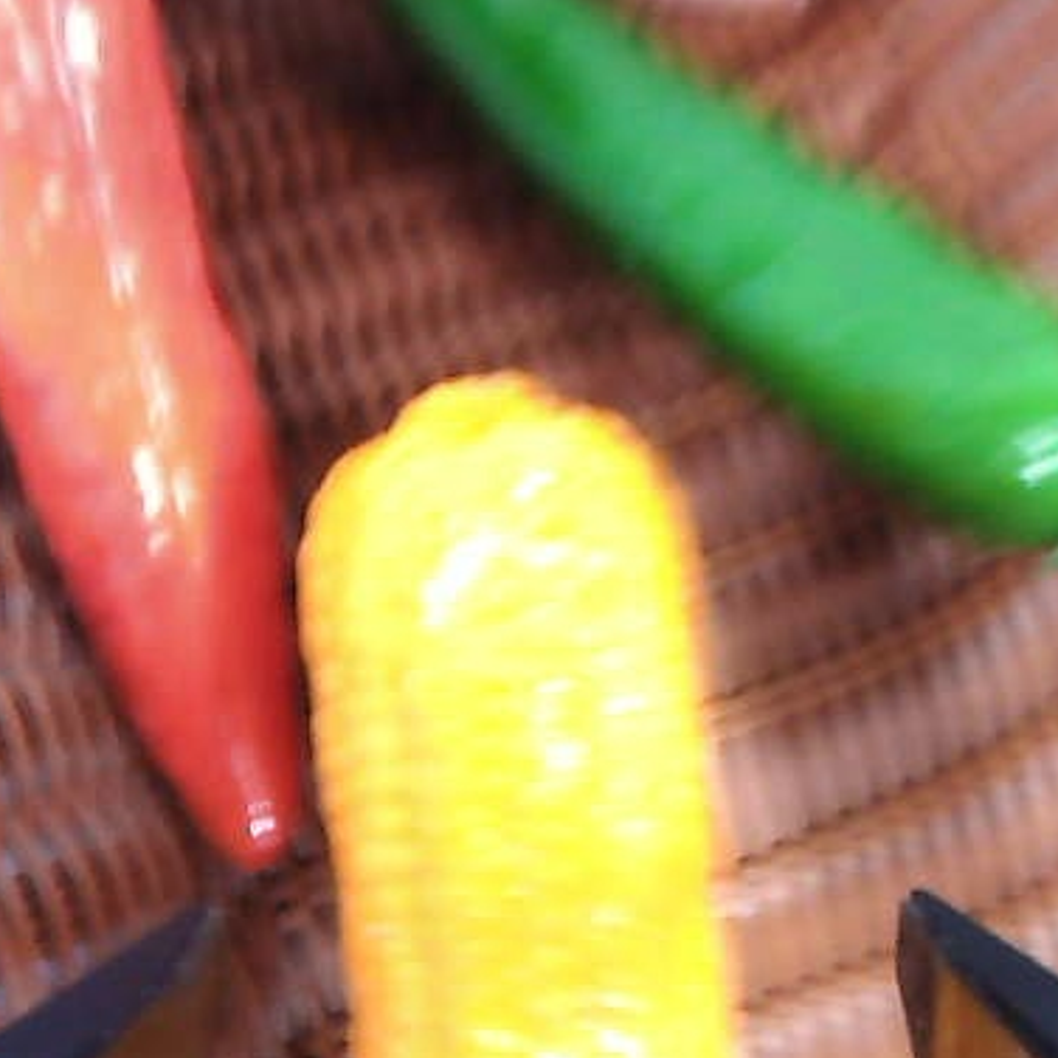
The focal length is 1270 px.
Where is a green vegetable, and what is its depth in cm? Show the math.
Location: (955, 384)
Opposite edges: (741, 362), (862, 179)
Apparent size = sqrt((862 - 741)**2 + (362 - 179)**2) = 219 px
Actual size ~ 2.8 cm
Depth = focal length * actual size / apparent size = 1270 * 2.8 / 219 = 16.2 cm
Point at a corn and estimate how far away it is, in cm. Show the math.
Location: (499, 640)
Opposite edges: (337, 861), (712, 827)
Apparent size = sqrt((712 - 337)**2 + (861 - 827)**2) = 377 px
Actual size ~ 4.5 cm
Depth = focal length * actual size / apparent size = 1270 * 4.5 / 377 = 15.2 cm
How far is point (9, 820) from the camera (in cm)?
14.9
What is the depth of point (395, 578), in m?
0.142
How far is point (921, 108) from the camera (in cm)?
19.0
